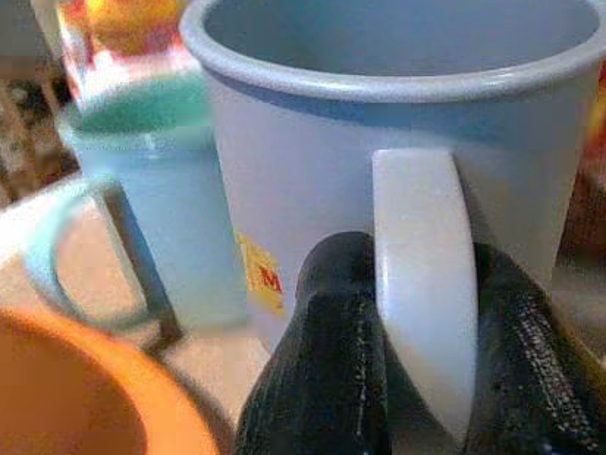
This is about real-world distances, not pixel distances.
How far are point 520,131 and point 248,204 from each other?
0.057 m

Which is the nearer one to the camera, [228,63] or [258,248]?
[228,63]

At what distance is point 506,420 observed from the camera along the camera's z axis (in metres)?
0.061

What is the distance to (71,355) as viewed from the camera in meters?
0.199

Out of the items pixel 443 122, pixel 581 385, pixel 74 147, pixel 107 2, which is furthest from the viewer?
pixel 107 2

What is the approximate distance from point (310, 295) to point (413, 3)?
0.362 ft

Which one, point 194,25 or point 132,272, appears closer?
point 194,25

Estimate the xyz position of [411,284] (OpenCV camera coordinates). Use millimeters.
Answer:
(13, 7, 72)

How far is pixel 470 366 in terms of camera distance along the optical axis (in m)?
0.071

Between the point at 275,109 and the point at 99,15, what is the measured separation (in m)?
0.256

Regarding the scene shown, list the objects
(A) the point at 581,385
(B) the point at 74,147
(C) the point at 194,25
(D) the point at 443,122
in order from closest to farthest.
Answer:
(A) the point at 581,385 → (D) the point at 443,122 → (C) the point at 194,25 → (B) the point at 74,147

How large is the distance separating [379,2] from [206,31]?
0.057 m

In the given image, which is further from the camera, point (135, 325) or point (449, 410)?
point (135, 325)

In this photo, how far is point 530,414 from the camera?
5.9cm

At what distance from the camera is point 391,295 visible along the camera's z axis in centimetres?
7.2

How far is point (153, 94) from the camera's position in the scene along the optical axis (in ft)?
0.799

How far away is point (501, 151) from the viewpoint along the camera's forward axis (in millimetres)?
94

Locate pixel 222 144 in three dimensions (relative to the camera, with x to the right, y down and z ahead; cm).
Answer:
(-1.6, -1.7, 12.4)

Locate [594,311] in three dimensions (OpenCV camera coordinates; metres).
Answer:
(0.103, 0.030, 0.201)

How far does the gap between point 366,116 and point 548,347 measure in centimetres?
4.3

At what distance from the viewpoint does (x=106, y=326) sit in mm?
212

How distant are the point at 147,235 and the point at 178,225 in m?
0.011

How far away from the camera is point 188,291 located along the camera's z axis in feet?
0.699
